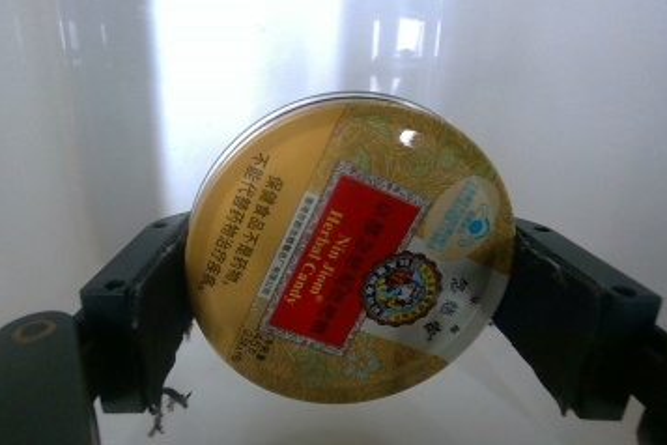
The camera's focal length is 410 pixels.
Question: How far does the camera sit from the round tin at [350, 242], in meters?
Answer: 0.079 m or so.

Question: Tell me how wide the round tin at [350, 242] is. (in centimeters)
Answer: My estimate is 6.7 cm.

